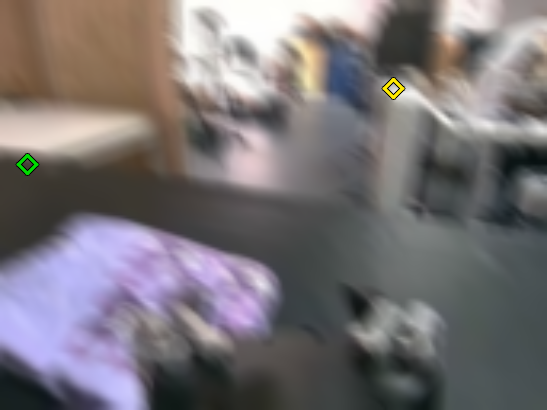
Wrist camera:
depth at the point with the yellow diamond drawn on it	1.5 m.
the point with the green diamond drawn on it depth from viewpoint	0.8 m.
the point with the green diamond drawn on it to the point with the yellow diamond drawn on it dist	1.3 m.
